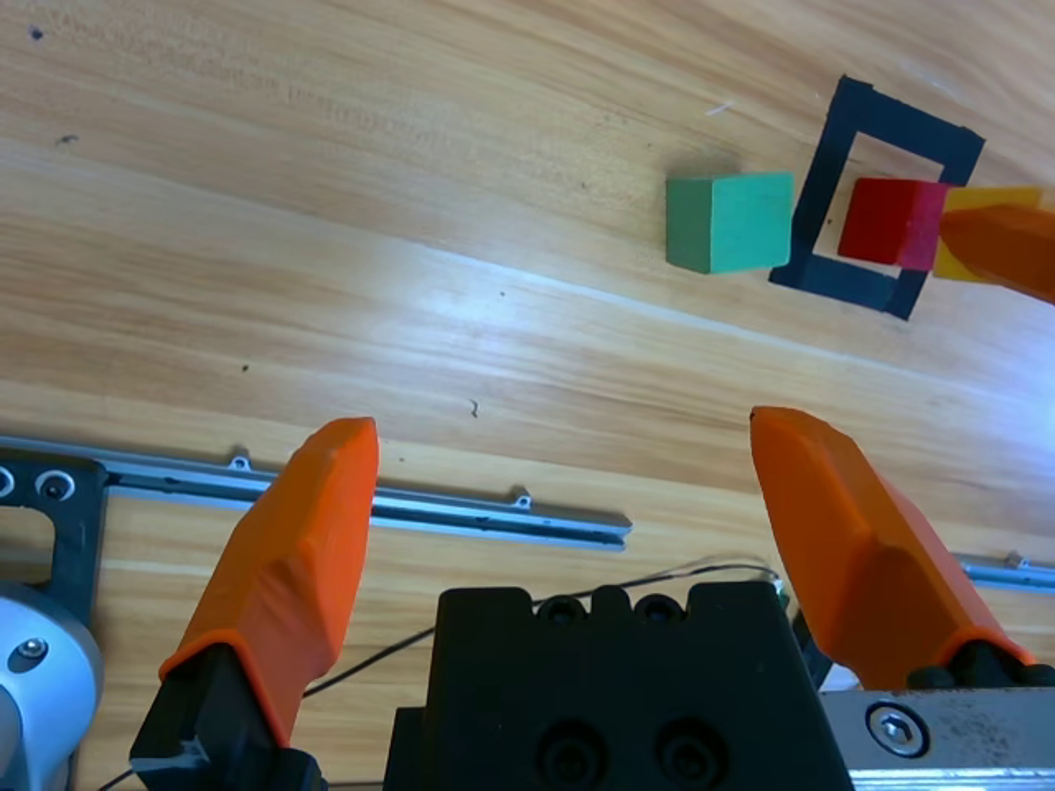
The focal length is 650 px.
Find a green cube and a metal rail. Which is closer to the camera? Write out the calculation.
Green cube: at (729, 221), depth ≈ 27.5 cm
Metal rail: at (412, 503), depth ≈ 31.1 cm
Comparison: 27.5 < 31.1
Closer: green cube
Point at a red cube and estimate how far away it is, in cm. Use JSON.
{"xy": [890, 221], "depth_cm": 31.2}
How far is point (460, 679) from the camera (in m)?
0.070
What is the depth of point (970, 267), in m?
0.277
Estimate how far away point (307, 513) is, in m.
0.100
